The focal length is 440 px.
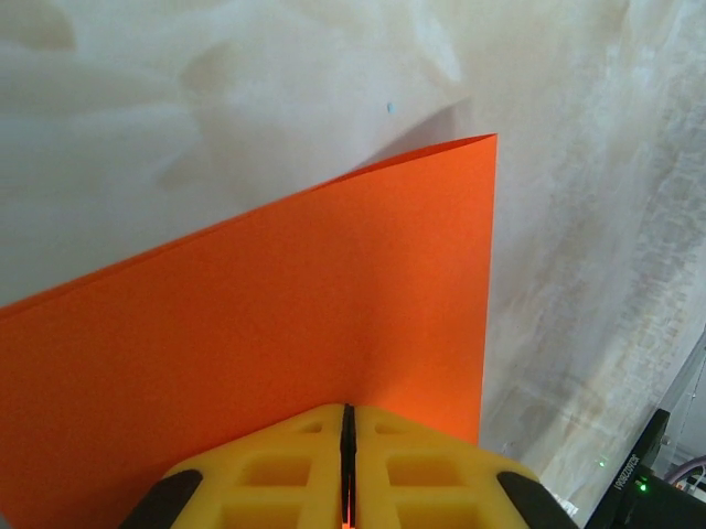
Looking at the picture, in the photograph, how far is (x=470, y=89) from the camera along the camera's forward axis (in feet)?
0.302

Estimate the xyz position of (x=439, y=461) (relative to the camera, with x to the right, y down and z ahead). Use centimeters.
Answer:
(1.5, 3.1, 7.0)

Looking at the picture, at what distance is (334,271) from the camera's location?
0.258 ft

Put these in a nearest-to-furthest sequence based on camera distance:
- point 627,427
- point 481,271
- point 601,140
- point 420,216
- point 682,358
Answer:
point 420,216, point 481,271, point 601,140, point 627,427, point 682,358

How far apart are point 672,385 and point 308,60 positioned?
0.547m

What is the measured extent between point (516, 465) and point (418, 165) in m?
0.055

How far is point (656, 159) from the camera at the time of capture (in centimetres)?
19.4

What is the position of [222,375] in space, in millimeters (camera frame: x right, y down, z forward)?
(-20, 17, 70)

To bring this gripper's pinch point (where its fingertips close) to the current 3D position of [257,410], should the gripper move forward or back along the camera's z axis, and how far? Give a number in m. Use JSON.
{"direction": "back", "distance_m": 0.017}

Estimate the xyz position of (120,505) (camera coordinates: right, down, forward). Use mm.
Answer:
(-34, 36, 65)

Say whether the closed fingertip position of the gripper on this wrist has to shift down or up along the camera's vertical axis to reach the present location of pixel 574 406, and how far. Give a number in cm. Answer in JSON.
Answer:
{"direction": "down", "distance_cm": 3.6}

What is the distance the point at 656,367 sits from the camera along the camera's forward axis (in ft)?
1.167

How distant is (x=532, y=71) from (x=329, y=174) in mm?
67

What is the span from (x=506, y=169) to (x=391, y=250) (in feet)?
0.152

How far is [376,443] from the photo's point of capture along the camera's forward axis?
0.072m

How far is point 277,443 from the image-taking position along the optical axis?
7.2 cm

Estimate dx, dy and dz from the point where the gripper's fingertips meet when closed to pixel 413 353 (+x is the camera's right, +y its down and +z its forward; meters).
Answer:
(0.015, -0.014, 0.008)

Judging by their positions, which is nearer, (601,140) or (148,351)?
(148,351)

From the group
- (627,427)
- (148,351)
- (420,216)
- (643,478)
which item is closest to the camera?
(148,351)

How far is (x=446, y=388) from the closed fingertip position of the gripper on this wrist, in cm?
3.6

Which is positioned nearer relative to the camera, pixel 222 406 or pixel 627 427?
pixel 222 406

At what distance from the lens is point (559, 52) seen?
0.112 metres

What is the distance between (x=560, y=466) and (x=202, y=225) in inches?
9.96

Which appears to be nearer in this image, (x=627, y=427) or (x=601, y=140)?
(x=601, y=140)

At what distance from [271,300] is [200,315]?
0.040 feet

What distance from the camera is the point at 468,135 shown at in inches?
3.79

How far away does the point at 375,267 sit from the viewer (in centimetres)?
8.5
